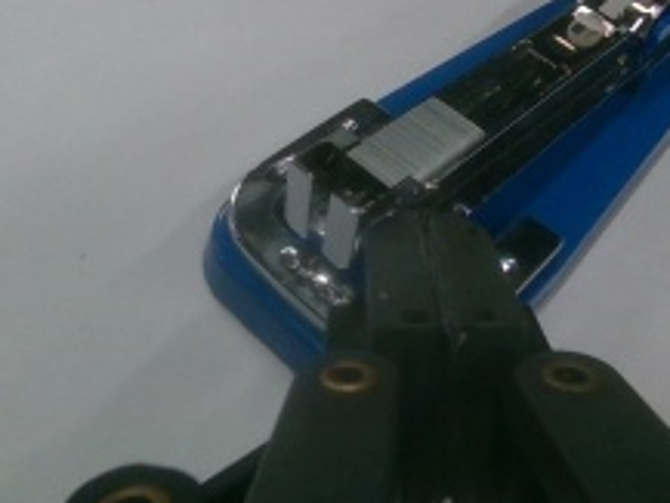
the spot at pixel (x=208, y=384) or the spot at pixel (x=245, y=118) farther away: The spot at pixel (x=245, y=118)
distance camera to the spot at pixel (x=390, y=340): 7.6 cm
3D dist the spot at pixel (x=390, y=340) to the spot at pixel (x=427, y=124): 5.4 cm
